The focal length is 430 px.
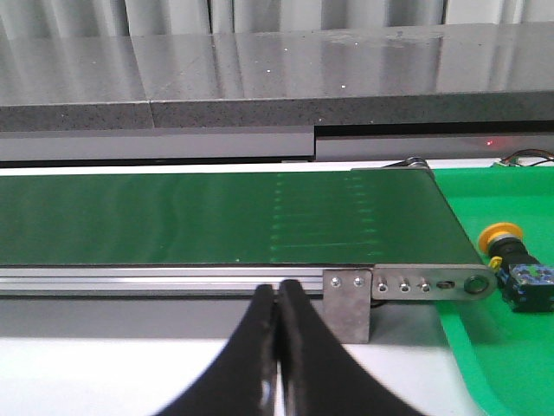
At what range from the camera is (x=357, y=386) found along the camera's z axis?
2.66 inches

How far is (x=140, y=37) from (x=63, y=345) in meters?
0.90

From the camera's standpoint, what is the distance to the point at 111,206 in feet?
1.25

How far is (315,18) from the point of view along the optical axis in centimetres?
114.6

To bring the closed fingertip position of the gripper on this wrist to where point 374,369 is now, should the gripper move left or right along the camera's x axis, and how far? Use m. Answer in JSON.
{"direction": "right", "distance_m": 0.068}

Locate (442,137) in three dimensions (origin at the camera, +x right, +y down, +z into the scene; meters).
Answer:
(0.234, -0.084, 0.595)

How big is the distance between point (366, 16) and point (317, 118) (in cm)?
70.9

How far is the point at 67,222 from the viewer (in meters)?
0.36

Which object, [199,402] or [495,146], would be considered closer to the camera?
[199,402]

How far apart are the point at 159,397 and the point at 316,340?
0.825 feet

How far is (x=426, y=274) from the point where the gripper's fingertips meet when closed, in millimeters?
200

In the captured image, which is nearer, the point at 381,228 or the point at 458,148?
the point at 381,228

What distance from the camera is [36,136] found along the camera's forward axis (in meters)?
0.62

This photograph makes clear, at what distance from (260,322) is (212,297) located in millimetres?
295

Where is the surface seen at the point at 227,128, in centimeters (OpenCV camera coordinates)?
(-6.6, -9.7, 59.9)

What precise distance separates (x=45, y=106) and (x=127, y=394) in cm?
44.2

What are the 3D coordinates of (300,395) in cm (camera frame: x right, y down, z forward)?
(0.4, 3.0, 6.6)

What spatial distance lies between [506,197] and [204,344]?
378 millimetres

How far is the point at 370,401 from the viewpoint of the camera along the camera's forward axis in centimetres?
6.3

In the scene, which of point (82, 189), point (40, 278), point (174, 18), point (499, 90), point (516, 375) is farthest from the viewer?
point (174, 18)

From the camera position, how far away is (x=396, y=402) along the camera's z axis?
2.48 inches

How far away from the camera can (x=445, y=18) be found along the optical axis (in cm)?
108.8

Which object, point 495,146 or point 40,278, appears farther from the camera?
point 495,146

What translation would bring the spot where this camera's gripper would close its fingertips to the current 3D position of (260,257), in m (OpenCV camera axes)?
(-0.013, 0.011, 0.191)

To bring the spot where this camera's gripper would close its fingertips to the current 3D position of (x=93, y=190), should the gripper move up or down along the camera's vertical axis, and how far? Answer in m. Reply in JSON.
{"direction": "up", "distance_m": 0.039}

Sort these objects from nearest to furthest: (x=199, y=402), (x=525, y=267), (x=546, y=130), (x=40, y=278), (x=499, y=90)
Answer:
1. (x=199, y=402)
2. (x=40, y=278)
3. (x=525, y=267)
4. (x=499, y=90)
5. (x=546, y=130)

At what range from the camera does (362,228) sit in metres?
0.33
